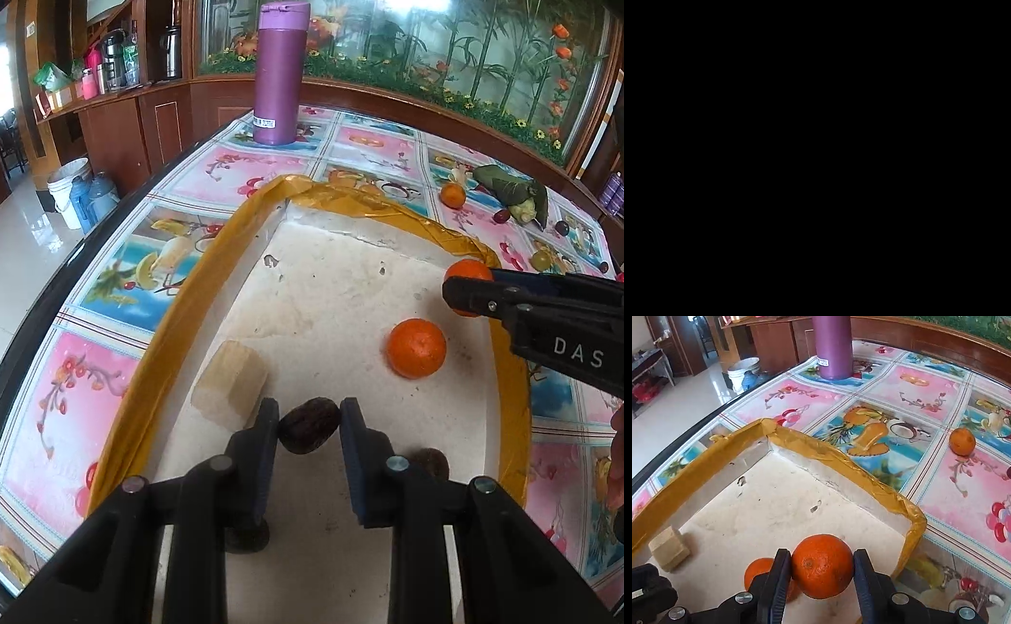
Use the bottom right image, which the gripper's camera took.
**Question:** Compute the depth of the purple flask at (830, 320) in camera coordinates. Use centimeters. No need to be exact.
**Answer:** ~30 cm

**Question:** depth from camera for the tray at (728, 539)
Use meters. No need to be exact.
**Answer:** ~0.18 m

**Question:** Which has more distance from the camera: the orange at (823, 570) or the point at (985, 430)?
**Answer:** the point at (985, 430)

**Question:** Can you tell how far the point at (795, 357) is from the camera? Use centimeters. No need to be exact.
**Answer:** ~133 cm

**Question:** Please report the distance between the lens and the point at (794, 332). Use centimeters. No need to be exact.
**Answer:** ~120 cm

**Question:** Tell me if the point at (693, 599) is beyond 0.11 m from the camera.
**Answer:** yes

